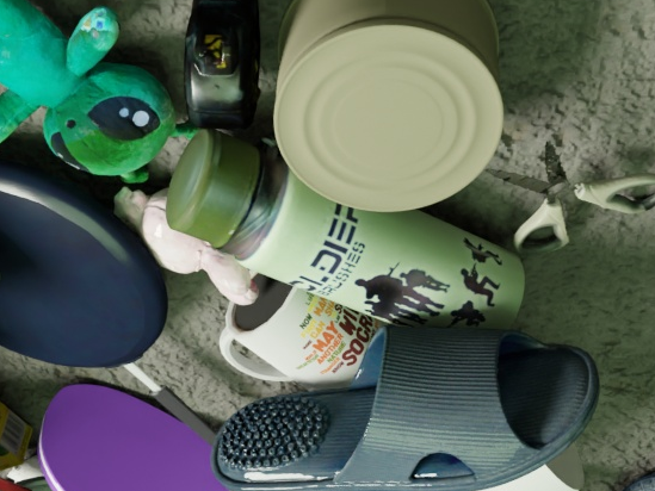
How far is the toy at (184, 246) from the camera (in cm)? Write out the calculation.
Opposite edges: (123, 188), (244, 305)
Physical span parallel to the image plane ≈ 11.1 cm
Span in the image = √((244 − 123)² + (305 − 188)²) = 168 px
Focal length ≈ 1090 px
Depth = focal length × physical span ÷ span in the image = 1090 × 11.1 ÷ 168 = 72.0 cm
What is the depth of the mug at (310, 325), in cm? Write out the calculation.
Opposite edges: (225, 313), (361, 366)
Physical span parallel to the image plane ≈ 10.2 cm
Span in the image = √((361 − 225)² + (366 − 313)²) = 146 px
Depth = focal length × physical span ÷ span in the image = 1090 × 10.2 ÷ 146 = 76.2 cm
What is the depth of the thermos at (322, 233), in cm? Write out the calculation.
Opposite edges: (173, 172), (514, 321)
Physical span parallel to the image plane ≈ 23.5 cm
Span in the image = √((514 − 173)² + (321 − 172)²) = 372 px
Depth = focal length × physical span ÷ span in the image = 1090 × 23.5 ÷ 372 = 68.9 cm
